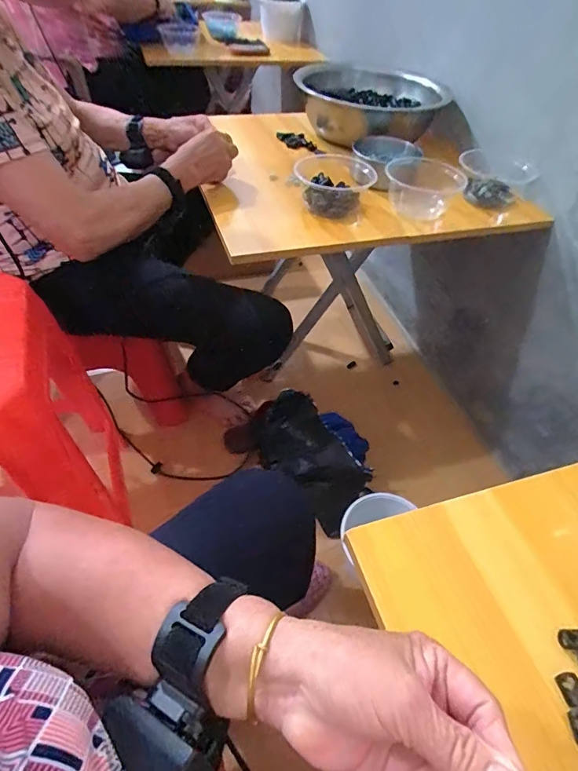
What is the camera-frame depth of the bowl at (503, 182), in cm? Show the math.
Opposite edges: (464, 172), (539, 173)
Physical span across the view ≈ 14.2 cm
Span in the image = √((539 - 464)² + (173 - 172)²) = 75 px
Focal length ≈ 440 px
Depth = focal length · physical span / span in the image = 440 · 14.2 / 75 = 83.3 cm
